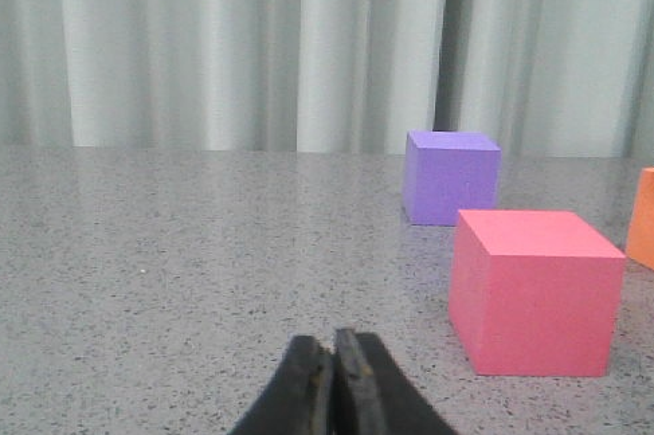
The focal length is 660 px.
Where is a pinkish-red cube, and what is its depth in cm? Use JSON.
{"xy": [537, 277], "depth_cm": 28.7}
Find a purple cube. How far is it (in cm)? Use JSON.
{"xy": [451, 167], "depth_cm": 48.1}
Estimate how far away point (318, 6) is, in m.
0.65
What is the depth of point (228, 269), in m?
0.41
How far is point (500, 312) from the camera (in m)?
0.29
